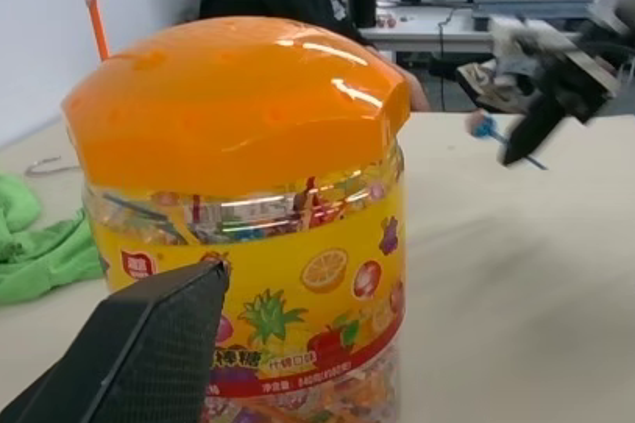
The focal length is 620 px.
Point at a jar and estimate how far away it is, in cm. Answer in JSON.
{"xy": [247, 231], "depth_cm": 21.5}
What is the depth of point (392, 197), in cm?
24.5
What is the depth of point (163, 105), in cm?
21.0
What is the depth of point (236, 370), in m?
0.245
